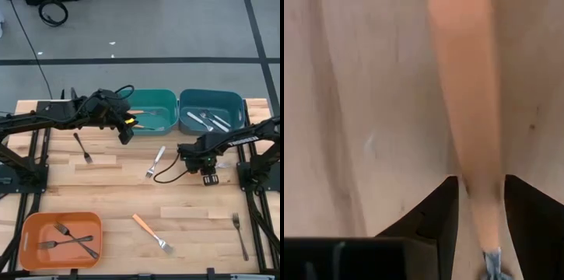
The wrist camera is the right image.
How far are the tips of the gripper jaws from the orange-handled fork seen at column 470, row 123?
1.1 inches
